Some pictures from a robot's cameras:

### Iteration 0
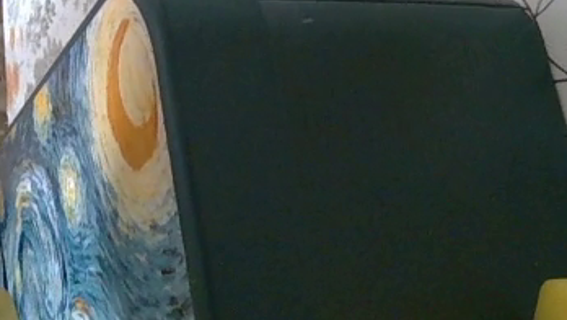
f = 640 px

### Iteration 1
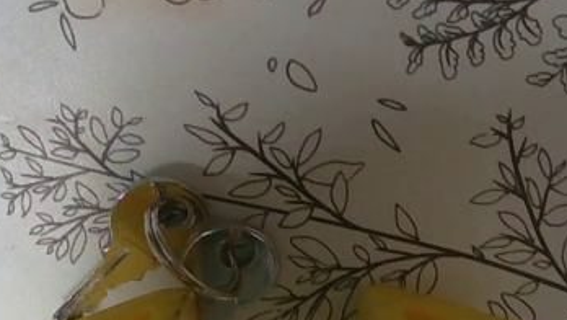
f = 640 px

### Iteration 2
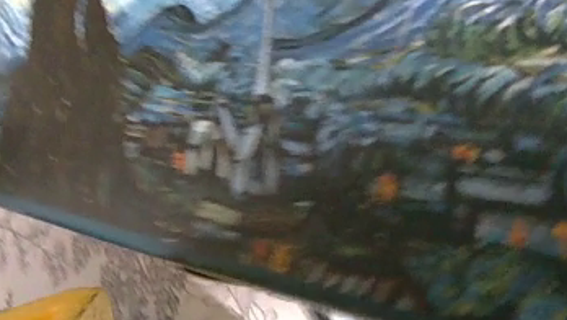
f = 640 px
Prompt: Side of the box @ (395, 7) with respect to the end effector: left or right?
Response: right

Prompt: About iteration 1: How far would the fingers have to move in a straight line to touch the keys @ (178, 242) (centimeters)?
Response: ~2 centimetres

